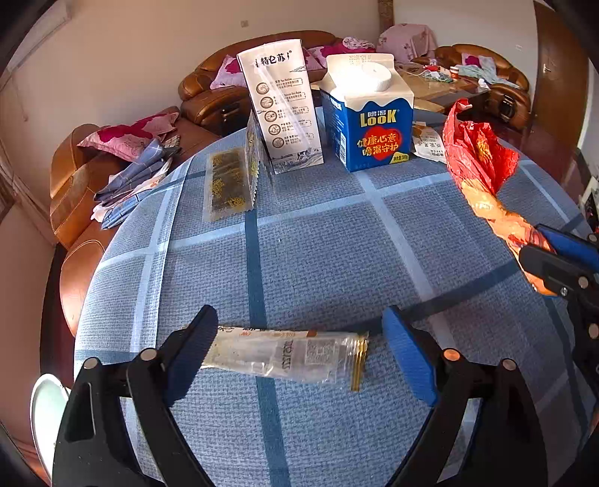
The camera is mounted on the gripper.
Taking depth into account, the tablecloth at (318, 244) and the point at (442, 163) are 15.6 centimeters apart.
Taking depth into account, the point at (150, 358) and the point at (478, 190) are 17.1 centimeters apart.
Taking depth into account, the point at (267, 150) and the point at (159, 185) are 16.1 centimeters apart.
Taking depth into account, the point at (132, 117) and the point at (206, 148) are 229.3 centimeters apart.
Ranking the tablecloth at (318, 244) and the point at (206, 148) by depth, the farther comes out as the point at (206, 148).
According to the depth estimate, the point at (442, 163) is 19.0 centimeters from the camera.
